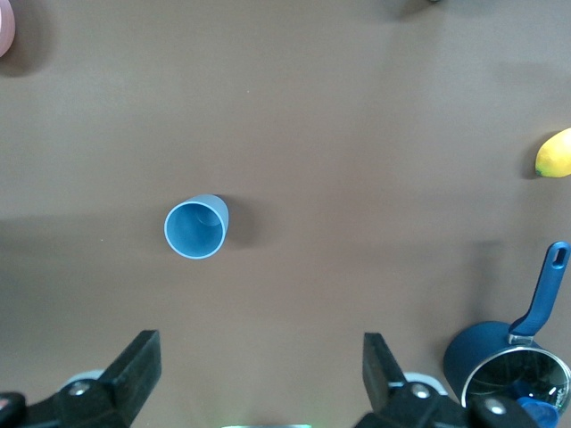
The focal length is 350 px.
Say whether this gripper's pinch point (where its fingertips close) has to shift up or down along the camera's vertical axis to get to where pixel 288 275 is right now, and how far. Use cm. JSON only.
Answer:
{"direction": "down", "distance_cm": 4.2}

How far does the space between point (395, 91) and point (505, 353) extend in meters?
0.429

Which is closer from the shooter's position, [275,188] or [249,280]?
[275,188]

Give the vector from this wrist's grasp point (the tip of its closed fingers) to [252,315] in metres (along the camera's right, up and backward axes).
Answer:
(-0.051, -0.113, -0.434)

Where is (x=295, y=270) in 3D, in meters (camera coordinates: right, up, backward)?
(0.013, -0.092, -0.576)

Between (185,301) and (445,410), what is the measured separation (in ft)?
1.797

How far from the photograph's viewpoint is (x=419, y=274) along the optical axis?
577mm

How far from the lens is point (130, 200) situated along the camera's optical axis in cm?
54.6

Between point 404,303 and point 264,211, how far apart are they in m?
0.288

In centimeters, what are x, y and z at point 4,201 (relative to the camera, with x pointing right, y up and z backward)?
(-45.2, 2.2, -54.7)

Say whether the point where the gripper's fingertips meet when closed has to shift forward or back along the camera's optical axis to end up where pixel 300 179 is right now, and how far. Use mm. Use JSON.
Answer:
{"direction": "forward", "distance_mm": 373}

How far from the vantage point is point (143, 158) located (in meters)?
0.529

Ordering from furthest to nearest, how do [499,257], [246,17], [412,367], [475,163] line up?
[412,367], [499,257], [475,163], [246,17]

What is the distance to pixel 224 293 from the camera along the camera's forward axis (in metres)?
0.588

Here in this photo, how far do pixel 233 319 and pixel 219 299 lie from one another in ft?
0.150

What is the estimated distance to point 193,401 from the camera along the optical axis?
2.121 ft

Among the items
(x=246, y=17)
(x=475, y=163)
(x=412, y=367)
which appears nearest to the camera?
(x=246, y=17)

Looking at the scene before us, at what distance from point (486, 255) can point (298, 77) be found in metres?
0.418

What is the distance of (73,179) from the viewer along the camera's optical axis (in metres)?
0.538

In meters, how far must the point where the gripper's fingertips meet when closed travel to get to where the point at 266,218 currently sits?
0.394

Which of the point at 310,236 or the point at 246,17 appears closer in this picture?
the point at 246,17

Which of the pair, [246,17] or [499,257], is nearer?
[246,17]

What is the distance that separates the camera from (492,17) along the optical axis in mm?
477

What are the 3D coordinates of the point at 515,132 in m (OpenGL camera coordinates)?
(0.344, 0.126, -0.517)

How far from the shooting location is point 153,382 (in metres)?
0.141

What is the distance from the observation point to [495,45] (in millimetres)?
486

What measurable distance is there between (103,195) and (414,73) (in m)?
0.508
